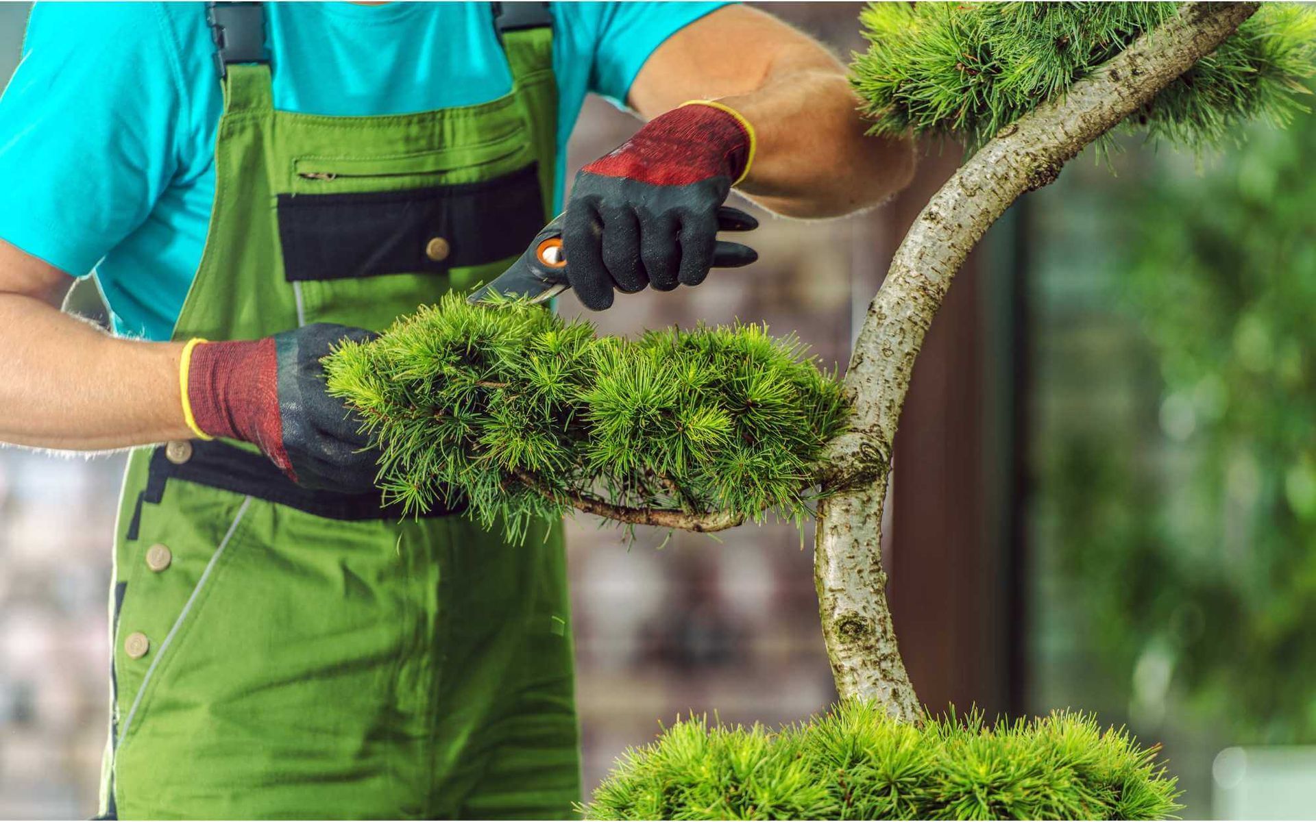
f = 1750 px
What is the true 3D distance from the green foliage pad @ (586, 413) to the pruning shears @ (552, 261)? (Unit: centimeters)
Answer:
13.7 centimetres
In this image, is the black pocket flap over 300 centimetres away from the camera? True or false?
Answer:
false
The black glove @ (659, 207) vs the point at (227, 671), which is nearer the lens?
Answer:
the black glove @ (659, 207)
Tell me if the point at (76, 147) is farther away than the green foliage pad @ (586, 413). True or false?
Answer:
true
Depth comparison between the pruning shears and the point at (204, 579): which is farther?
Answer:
the point at (204, 579)
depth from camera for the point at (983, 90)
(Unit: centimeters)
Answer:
111.5 centimetres
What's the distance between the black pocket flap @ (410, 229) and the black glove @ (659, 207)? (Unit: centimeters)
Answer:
32.5 centimetres
